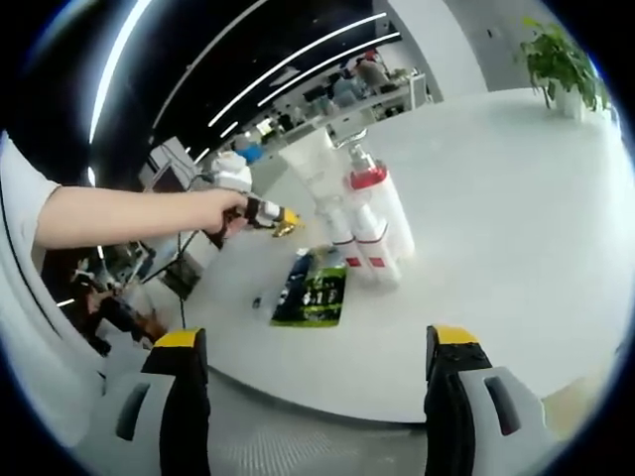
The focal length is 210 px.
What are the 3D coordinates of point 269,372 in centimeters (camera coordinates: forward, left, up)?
(22.9, 5.9, -17.4)

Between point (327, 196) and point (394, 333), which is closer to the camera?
point (394, 333)

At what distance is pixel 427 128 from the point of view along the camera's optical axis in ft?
1.881

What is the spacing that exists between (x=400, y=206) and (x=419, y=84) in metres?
1.795

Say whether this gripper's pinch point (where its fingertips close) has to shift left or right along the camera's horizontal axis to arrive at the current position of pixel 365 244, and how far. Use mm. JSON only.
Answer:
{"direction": "right", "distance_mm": 38}

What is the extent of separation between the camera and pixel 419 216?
0.300 metres

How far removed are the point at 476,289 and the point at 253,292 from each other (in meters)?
0.371

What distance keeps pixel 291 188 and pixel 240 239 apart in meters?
0.275

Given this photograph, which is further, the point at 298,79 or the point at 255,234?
the point at 298,79

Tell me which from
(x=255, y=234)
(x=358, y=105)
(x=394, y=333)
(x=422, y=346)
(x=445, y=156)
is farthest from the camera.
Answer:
(x=358, y=105)

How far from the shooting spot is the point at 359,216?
0.188 metres

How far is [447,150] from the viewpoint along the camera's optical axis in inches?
15.65

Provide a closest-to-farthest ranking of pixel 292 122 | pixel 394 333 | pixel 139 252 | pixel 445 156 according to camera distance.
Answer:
pixel 394 333, pixel 445 156, pixel 139 252, pixel 292 122

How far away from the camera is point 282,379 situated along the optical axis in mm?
213

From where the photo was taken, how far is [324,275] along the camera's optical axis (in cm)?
31.4

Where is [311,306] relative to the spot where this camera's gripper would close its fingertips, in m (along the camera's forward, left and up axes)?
(0.155, 0.016, -0.040)

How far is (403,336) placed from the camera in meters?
0.183

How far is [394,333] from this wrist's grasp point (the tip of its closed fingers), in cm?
10.5

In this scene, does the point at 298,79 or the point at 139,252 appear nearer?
the point at 139,252

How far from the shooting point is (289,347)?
0.247m

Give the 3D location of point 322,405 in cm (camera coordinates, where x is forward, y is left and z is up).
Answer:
(16.5, -0.8, -17.0)

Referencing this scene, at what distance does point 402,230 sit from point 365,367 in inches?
6.09

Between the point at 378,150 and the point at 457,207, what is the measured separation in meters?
0.437

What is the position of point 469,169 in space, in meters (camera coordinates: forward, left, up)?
(0.305, -0.296, 0.133)

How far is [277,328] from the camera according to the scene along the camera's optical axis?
0.286m

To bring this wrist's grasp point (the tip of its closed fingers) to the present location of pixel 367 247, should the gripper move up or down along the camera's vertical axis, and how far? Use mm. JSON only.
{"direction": "up", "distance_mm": 47}

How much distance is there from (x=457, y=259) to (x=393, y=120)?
92.7 centimetres
